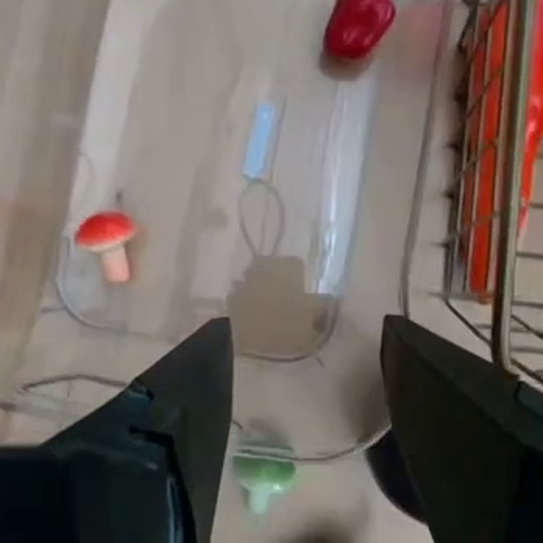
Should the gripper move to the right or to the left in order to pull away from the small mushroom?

right

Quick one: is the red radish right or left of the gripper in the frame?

right

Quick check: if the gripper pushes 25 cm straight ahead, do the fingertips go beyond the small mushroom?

yes

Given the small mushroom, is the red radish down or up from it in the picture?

up

